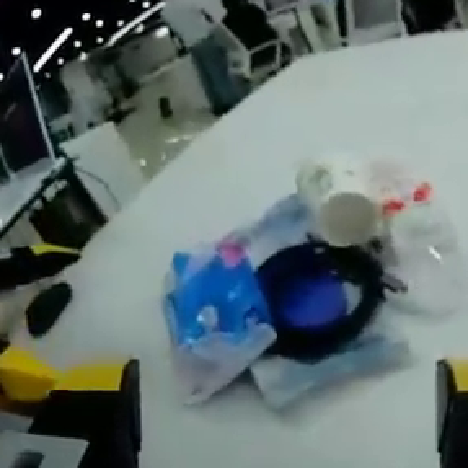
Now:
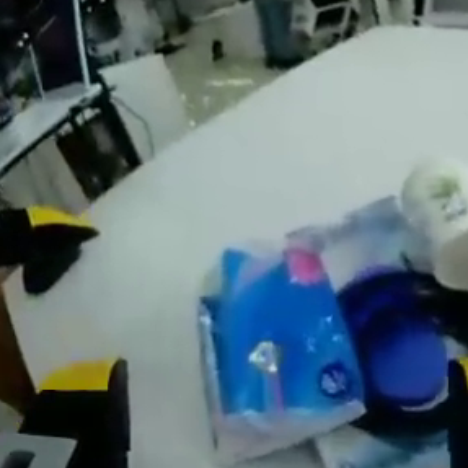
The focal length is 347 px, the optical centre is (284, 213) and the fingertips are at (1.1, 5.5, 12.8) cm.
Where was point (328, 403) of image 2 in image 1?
[248, 333]
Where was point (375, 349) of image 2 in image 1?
[285, 297]
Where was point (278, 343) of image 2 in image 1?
[215, 305]
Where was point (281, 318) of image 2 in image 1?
[217, 290]
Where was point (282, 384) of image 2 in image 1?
[220, 331]
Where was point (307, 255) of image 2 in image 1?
[234, 247]
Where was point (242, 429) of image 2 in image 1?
[192, 360]
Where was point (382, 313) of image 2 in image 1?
[289, 272]
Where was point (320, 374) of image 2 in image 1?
[244, 318]
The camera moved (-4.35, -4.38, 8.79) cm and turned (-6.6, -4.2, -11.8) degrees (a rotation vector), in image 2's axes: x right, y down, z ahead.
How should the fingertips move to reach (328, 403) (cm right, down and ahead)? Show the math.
Match in image 1: (248, 333)
Lens distortion: too large to triangulate
Estimated depth ≈ 15.3 cm
Right of the camera ≈ 2.2 cm
Down from the camera ≈ 9.4 cm
Offset = (right, down, depth) - fingertips = (2.2, 9.4, 15.3) - (1.1, 5.5, 12.8) = (1.1, 3.9, 2.5) cm
If I closed now, would that point be between the fingertips? no
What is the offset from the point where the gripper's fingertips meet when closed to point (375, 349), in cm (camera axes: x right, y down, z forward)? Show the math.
Match in image 1: (285, 297)
Lens distortion: too large to triangulate
Estimated depth ≈ 18.9 cm
Right of the camera ≈ 5.4 cm
Down from the camera ≈ 8.0 cm
Offset = (right, down, depth) - fingertips = (5.4, 8.0, 18.9) - (1.1, 5.5, 12.8) = (4.3, 2.5, 6.1) cm
If I closed now, would that point be between the fingertips? no
